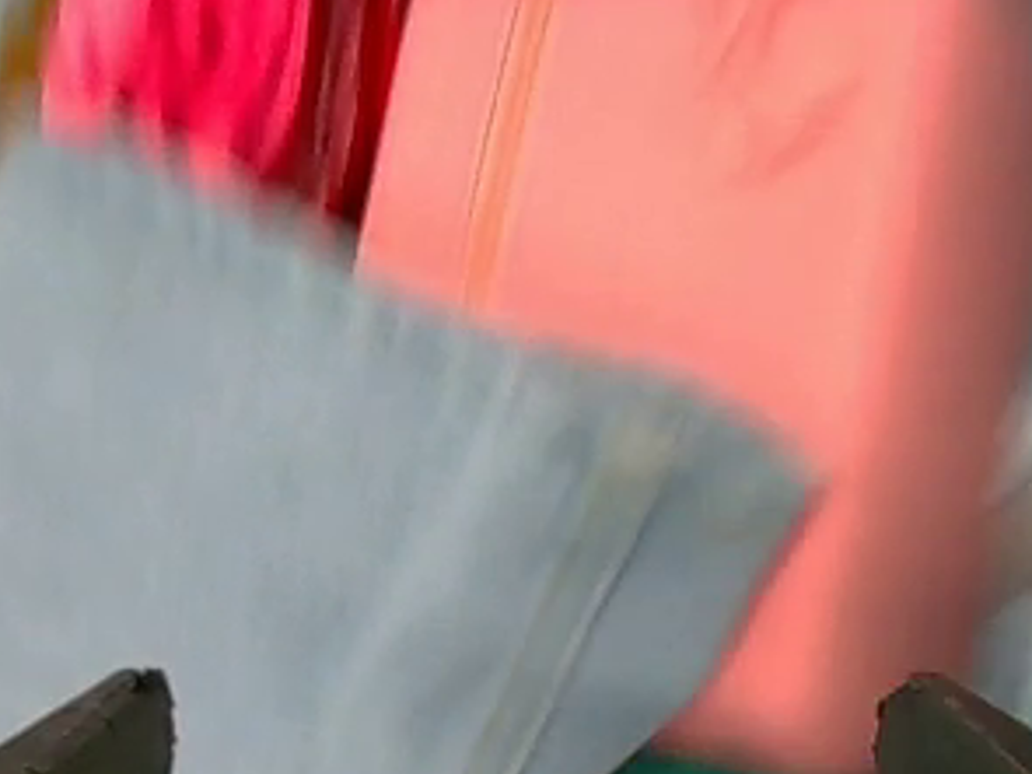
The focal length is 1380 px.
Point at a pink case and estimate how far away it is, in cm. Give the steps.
Pixel: (715, 148)
Edges: (365, 226), (1025, 347)
Span in the image = sqrt((1025 - 365)^2 + (347 - 226)^2) = 671 px
Actual span ≈ 16.0 cm
Distance = focal length * actual span / span in the image = 1380 * 16.0 / 671 = 32.9 cm
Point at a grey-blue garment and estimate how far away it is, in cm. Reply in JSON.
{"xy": [428, 562], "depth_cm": 28.2}
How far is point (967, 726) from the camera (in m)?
0.123
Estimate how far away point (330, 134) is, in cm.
36.1
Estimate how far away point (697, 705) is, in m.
0.283
